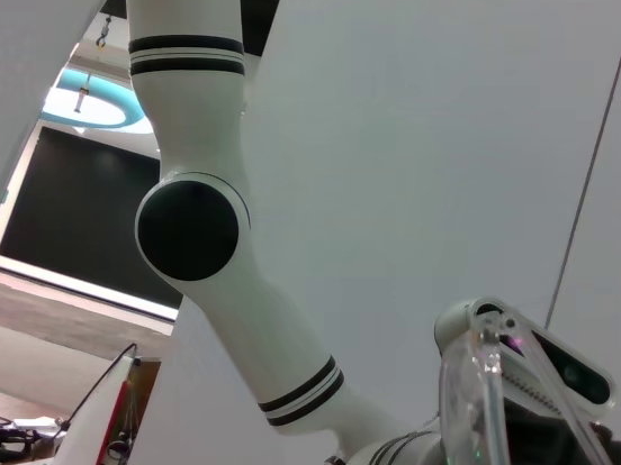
Question: How far from pixel (27, 392) is pixel (126, 377)?
A: 59.6 inches
B: 87.7 inches
C: 128.9 inches
D: 189.5 inches
Answer: B

Question: How far from pixel (352, 30) is pixel (540, 172)?
A: 6.2 inches
B: 10.8 inches
Answer: B

Question: How far from pixel (126, 273) is pixel (596, 247)?
A: 167.2 inches
B: 88.3 inches
Answer: A

Question: How far off is pixel (126, 273) from whoever took this picture?
A: 94.6 inches
B: 184.2 inches
Answer: B

Question: Given 60 inches, is pixel (596, 247) nearer the camera than that?
A: Yes
B: No
Answer: A

